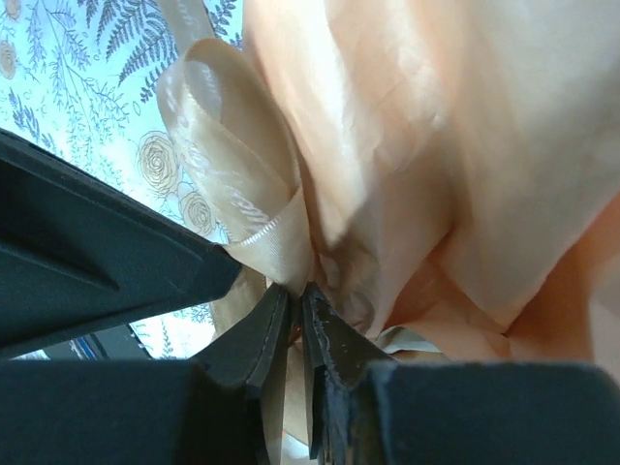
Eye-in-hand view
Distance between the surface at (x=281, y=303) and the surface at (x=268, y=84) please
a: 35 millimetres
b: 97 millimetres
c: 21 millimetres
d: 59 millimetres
d
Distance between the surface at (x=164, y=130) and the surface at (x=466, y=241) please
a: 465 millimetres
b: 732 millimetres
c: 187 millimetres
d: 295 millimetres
c
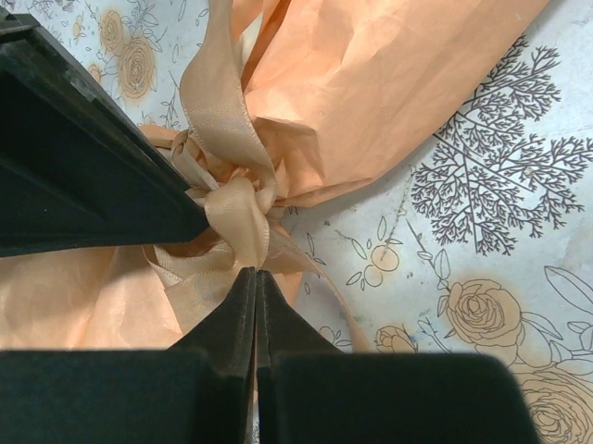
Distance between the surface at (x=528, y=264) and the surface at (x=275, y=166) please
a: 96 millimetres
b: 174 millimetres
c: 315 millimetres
a
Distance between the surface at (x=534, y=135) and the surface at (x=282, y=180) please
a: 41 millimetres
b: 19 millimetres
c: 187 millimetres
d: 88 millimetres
d
